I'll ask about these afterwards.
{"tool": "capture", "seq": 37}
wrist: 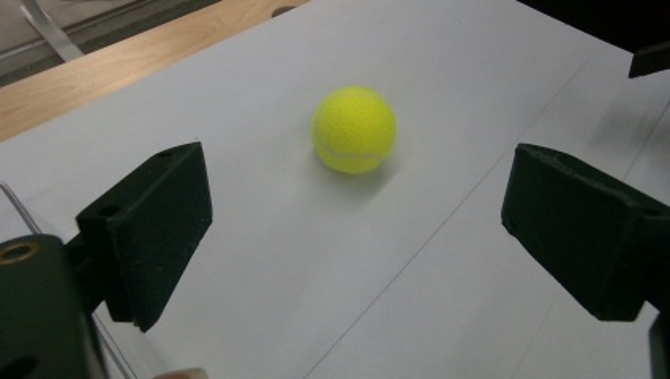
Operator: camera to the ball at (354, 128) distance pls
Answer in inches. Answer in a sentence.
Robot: The ball at (354, 128) is at a depth of 9.5 inches.
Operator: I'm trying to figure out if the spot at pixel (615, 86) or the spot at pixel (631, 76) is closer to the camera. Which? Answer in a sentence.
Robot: From the camera's viewpoint, the closer of the spot at pixel (615, 86) and the spot at pixel (631, 76) is the spot at pixel (631, 76).
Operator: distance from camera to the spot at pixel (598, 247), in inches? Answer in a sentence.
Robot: The estimated depth of the spot at pixel (598, 247) from the camera is 2.7 inches.
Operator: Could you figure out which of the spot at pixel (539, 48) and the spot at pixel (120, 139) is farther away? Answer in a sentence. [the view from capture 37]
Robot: For the spot at pixel (539, 48) versus the spot at pixel (120, 139), the deeper object is the spot at pixel (539, 48).
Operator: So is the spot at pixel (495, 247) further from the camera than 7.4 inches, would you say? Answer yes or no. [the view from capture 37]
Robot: Yes
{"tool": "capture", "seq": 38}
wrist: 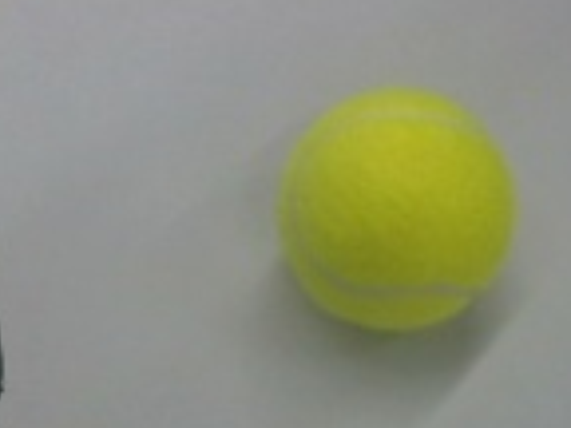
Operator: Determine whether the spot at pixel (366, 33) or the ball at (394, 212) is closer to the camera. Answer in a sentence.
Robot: Comparing the spot at pixel (366, 33) and the ball at (394, 212), the smaller distance from the camera belongs to the ball at (394, 212).
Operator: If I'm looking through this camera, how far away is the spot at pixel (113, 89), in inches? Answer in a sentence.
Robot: In camera coordinates, the spot at pixel (113, 89) has a depth of 12.5 inches.
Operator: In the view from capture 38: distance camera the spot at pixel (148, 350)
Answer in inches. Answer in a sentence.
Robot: From the lens, the spot at pixel (148, 350) is about 10.0 inches away.
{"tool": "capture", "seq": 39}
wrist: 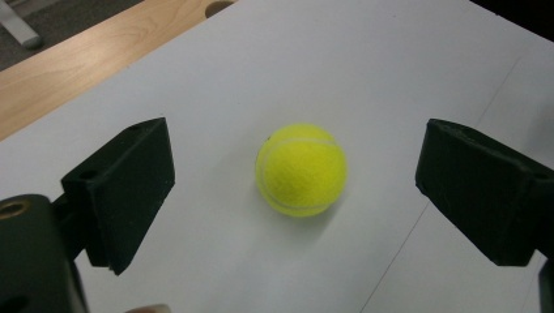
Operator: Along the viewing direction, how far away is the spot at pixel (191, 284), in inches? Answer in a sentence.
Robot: The estimated depth of the spot at pixel (191, 284) from the camera is 7.7 inches.
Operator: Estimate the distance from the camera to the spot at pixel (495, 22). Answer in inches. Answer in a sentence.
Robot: The range from the camera to the spot at pixel (495, 22) is 14.7 inches.
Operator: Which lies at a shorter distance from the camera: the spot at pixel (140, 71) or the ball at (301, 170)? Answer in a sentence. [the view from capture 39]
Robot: The spot at pixel (140, 71) and the ball at (301, 170) differ in depth, and the closer of them is the ball at (301, 170).
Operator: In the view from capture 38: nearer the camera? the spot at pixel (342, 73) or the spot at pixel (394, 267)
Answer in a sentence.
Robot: Checking the spot at pixel (342, 73) against the spot at pixel (394, 267), the one with less depth is the spot at pixel (394, 267).
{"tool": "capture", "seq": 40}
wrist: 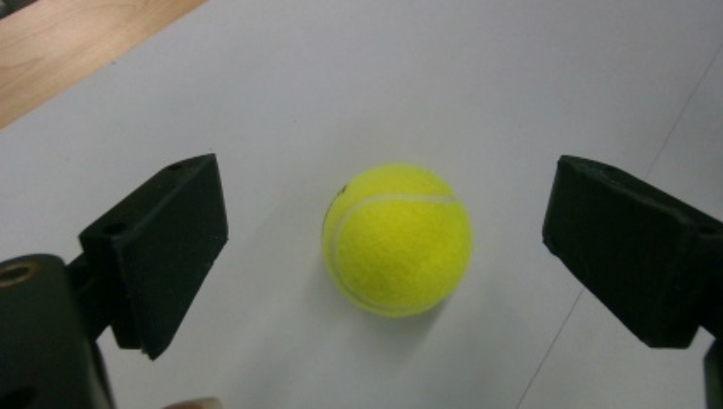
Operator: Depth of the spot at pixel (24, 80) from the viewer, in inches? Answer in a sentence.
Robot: In this image, the depth of the spot at pixel (24, 80) is roughly 9.5 inches.
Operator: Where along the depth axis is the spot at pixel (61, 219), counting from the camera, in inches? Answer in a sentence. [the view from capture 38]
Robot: The scene depth at the spot at pixel (61, 219) is 11.1 inches.
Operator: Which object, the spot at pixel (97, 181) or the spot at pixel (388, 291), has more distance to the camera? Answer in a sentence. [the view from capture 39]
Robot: Of the two, the spot at pixel (97, 181) and the spot at pixel (388, 291), the farther is the spot at pixel (388, 291).
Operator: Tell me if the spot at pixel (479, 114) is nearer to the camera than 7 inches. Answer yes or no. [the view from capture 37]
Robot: No
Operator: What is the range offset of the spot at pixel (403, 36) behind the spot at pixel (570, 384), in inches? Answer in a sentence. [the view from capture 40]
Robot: The range offset of the spot at pixel (403, 36) beyond the spot at pixel (570, 384) is 3.0 inches.
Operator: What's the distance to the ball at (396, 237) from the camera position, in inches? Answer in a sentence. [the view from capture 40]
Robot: The ball at (396, 237) has a depth from the camera of 5.4 inches.
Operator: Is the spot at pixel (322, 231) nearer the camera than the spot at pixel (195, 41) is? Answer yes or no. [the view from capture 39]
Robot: Yes
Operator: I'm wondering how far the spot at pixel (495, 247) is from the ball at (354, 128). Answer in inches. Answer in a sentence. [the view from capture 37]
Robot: The ball at (354, 128) and the spot at pixel (495, 247) are 5.6 inches apart.
